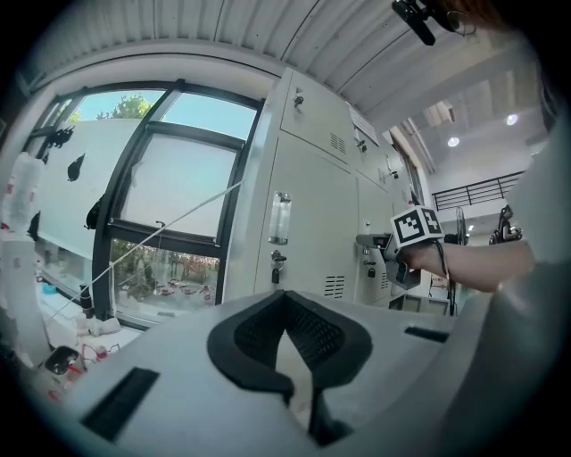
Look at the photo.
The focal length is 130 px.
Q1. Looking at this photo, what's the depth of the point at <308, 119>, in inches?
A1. The depth is 14.2in.

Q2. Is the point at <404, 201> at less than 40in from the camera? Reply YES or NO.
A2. YES

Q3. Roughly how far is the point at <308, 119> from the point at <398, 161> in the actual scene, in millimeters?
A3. Just about 795mm.

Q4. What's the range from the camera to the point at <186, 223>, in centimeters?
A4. It's 79.6cm away.

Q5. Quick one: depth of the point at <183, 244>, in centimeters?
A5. Looks like 74.8cm.

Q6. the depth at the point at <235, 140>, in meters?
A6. Maybe 0.984m.

